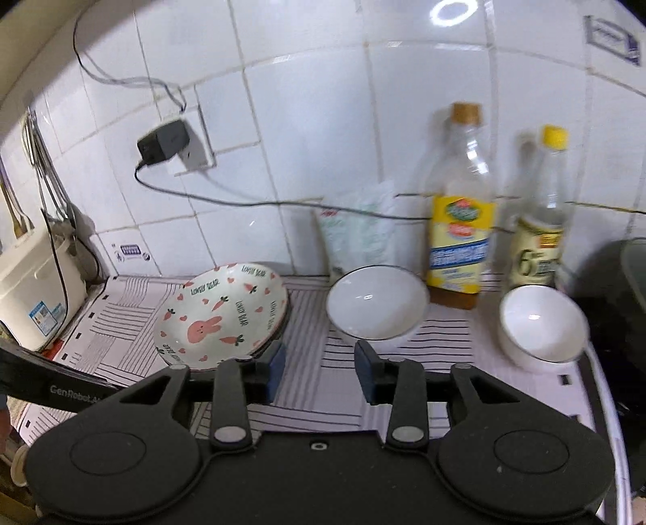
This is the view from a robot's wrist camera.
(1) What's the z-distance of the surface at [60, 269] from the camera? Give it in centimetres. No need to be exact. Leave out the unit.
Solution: 47
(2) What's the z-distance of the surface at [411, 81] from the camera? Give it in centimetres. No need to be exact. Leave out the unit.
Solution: 28
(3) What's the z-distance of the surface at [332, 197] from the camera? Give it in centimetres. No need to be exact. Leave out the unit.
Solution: 39
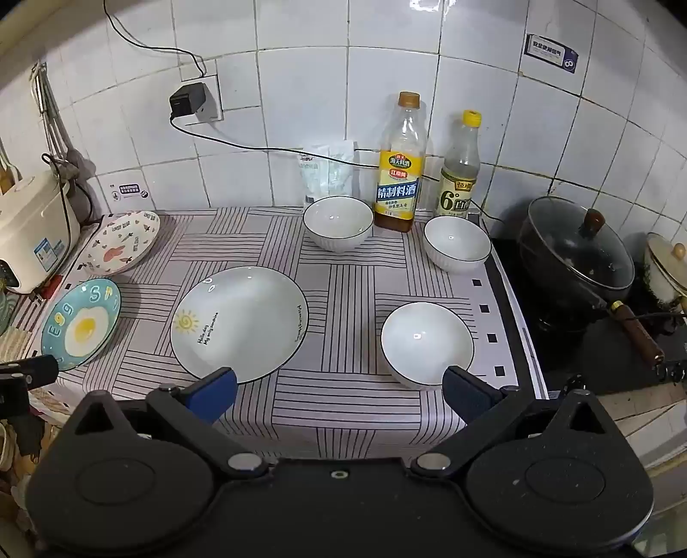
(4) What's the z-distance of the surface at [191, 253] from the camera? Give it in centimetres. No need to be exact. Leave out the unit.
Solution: 56
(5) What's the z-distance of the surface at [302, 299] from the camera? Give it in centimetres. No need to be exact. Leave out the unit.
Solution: 45
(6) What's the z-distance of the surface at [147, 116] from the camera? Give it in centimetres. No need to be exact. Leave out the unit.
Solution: 48
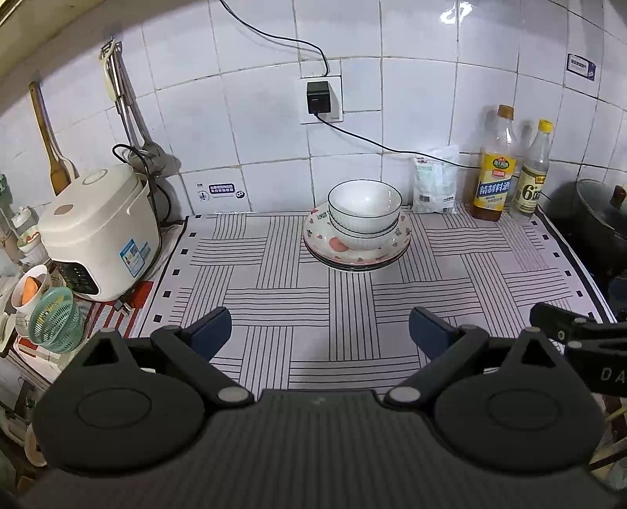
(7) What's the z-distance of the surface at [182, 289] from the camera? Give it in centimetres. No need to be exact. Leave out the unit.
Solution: 51
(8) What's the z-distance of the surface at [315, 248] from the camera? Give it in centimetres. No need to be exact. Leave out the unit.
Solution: 51
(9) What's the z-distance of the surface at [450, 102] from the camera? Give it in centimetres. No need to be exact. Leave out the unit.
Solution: 49
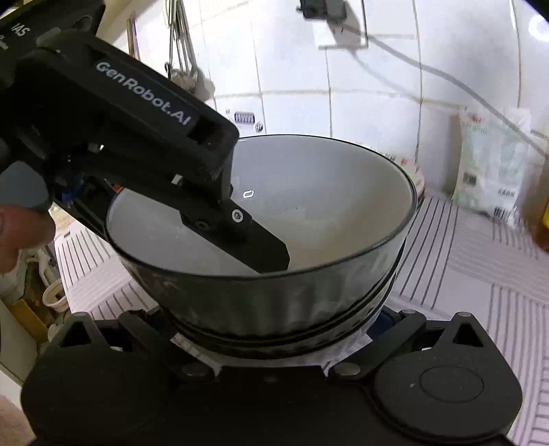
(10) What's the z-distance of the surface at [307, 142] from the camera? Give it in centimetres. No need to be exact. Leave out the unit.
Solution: 13
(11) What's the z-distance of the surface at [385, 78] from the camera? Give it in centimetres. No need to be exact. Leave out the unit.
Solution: 28
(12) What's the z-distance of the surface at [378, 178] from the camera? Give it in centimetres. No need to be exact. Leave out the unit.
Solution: 11
